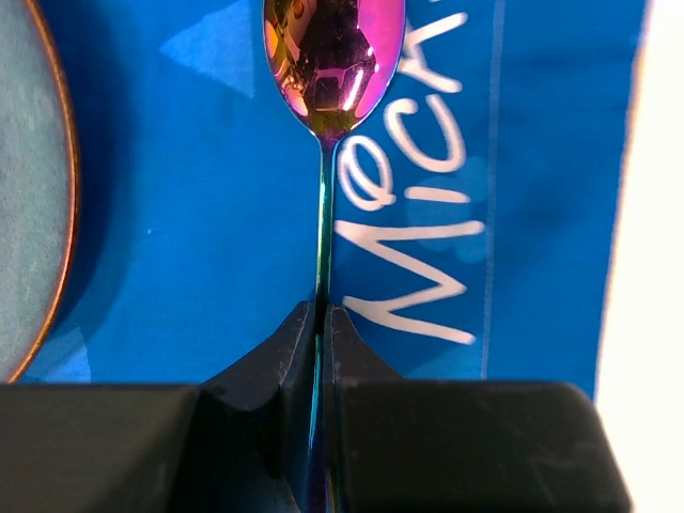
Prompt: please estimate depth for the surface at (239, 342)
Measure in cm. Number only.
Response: 15.6

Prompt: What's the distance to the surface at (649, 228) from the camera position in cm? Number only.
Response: 14.2

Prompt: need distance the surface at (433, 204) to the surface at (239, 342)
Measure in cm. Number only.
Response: 8.6

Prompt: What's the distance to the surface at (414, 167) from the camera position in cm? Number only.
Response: 13.9

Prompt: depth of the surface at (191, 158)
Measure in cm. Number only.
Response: 14.3

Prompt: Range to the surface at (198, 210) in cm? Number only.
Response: 14.6

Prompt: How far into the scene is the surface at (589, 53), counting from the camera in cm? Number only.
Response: 13.0

